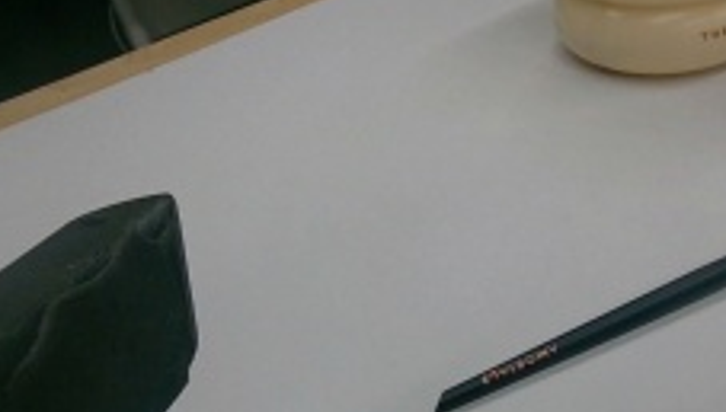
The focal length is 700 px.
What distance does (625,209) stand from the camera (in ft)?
0.78

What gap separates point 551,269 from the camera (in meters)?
0.22

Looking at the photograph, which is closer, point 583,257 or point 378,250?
point 583,257

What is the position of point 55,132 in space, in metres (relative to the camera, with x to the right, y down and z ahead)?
(-0.159, -0.038, 0.395)

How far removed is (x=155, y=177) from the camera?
12.97 inches

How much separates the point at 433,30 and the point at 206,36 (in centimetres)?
17.6

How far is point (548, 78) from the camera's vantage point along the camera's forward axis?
0.33 m

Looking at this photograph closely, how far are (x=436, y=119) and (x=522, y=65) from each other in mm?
60

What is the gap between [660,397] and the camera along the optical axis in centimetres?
17.2

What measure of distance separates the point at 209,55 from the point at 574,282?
297mm

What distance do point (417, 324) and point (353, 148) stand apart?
0.12 meters

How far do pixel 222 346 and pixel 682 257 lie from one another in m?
0.15

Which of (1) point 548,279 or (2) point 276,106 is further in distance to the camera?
(2) point 276,106

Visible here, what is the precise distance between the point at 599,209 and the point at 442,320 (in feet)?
0.24

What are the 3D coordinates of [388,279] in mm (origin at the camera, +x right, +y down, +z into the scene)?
(9, 25, 235)

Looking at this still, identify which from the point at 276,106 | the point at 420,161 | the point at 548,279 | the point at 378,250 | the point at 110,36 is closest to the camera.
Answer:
the point at 548,279

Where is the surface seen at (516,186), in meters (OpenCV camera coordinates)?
(0.059, -0.007, 0.262)

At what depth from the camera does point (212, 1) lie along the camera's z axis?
1815 millimetres

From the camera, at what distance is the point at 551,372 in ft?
0.62

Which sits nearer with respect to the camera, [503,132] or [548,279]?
[548,279]

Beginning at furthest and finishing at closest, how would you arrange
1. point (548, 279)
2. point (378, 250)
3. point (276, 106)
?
1. point (276, 106)
2. point (378, 250)
3. point (548, 279)

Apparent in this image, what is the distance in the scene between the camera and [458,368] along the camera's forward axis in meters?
0.20

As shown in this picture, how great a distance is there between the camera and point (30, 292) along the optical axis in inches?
2.90
